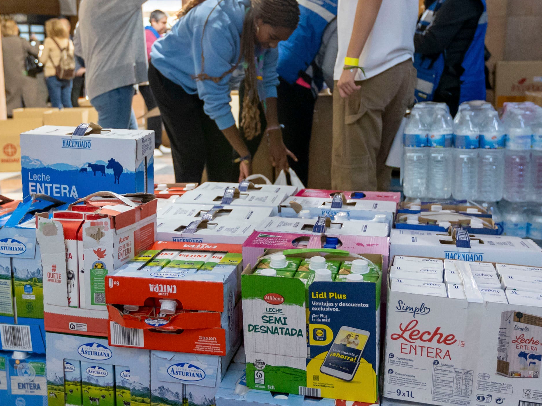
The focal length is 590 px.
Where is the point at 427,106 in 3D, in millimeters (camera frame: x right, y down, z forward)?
(706, -440, 2642)

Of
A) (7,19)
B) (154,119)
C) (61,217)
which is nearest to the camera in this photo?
(61,217)

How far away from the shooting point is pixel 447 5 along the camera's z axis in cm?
269

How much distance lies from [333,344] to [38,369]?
732mm

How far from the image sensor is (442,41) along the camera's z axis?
2.74 m

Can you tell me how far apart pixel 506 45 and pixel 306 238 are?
434 cm

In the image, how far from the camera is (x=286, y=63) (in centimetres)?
284

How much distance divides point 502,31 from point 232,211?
4078 millimetres

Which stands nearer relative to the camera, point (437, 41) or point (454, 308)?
point (454, 308)

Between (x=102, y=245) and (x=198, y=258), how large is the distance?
22 cm

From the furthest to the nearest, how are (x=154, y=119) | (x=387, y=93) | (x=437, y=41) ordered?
1. (x=154, y=119)
2. (x=437, y=41)
3. (x=387, y=93)

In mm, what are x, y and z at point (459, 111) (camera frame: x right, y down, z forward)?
(866, -426, 2701)

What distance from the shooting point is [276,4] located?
7.55ft

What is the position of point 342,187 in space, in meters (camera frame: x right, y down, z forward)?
(0.27, -0.06, 2.24)

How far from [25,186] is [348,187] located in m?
1.14

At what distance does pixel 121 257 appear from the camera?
1328 mm

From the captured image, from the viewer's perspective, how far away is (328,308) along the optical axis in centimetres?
116

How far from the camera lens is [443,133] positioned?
2.33m

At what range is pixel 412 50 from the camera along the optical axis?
2248 millimetres

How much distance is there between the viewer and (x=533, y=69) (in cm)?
420

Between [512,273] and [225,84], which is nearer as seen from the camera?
[512,273]

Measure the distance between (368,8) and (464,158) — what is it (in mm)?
768

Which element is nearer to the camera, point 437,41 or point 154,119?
point 437,41
